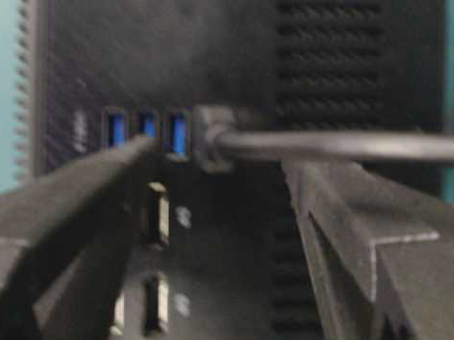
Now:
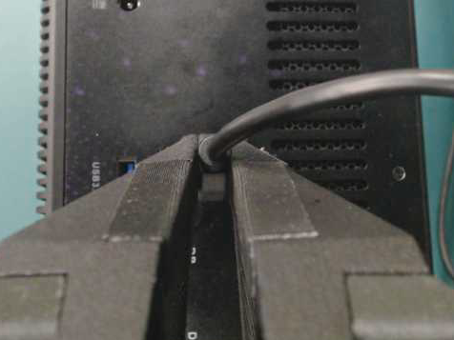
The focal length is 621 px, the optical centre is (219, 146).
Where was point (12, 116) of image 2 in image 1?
[9, 39]
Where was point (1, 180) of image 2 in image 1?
out of view
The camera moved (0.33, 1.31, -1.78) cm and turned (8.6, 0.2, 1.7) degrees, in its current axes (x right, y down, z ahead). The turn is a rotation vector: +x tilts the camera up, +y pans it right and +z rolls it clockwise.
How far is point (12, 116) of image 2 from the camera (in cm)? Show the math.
In image 1: (9, 39)
Lens distortion: small
Corrected for the turn = (9, 39) rotated by (-8.6, -0.2, -1.7) degrees = (8, 139)
Shift in y = 139 - 116 = 23 px
Pixels from centre = 139 - 146 = -7 px
Depth = (focal length * move down - pixels from centre * move ahead) / shift = (621 * 1.31 - (-7) * (-1.78)) / 23 = (813.51 - 12.46) / 23 = 801.05 / 23 = 34.8 cm
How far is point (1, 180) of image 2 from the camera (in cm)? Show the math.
In image 1: out of view, so can't triangulate
Estimated depth ≈ 35.0 cm
